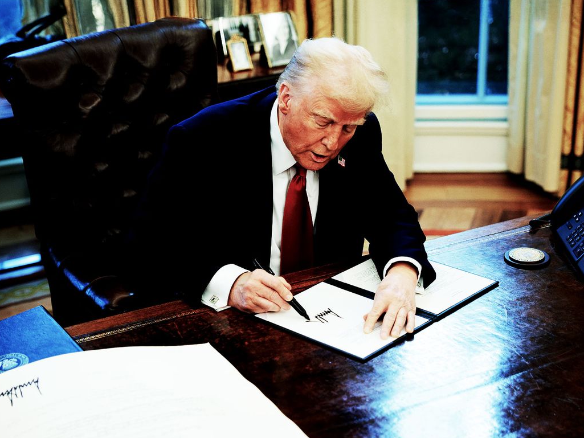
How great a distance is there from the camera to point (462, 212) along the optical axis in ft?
12.4

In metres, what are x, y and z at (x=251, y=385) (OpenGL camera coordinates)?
(-0.07, -0.27, -1.08)

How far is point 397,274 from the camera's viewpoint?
55.9 inches

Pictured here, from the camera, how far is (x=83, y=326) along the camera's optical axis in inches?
50.7

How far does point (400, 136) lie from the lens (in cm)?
405

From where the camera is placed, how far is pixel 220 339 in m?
1.23

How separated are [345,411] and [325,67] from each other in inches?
31.7

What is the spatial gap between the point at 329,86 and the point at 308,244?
0.47 meters

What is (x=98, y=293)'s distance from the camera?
5.60 feet

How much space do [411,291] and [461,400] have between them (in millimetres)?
348

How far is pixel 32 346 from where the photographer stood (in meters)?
1.13

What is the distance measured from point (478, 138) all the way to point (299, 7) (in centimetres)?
146

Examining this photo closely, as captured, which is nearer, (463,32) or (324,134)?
(324,134)

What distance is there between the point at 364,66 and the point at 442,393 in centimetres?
79

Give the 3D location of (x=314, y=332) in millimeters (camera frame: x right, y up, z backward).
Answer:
(43, -212, -1245)

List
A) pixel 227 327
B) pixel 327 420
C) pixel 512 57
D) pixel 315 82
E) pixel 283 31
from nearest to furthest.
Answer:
pixel 327 420 → pixel 227 327 → pixel 315 82 → pixel 283 31 → pixel 512 57

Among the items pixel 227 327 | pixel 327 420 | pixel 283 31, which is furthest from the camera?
pixel 283 31

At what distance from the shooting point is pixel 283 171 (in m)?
1.77

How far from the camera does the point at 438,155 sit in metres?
4.37

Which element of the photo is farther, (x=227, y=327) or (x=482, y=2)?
(x=482, y=2)

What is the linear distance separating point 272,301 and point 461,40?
11.6 ft

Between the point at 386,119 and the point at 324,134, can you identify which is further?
the point at 386,119

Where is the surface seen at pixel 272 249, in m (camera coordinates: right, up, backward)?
(-0.05, -0.08, -1.81)
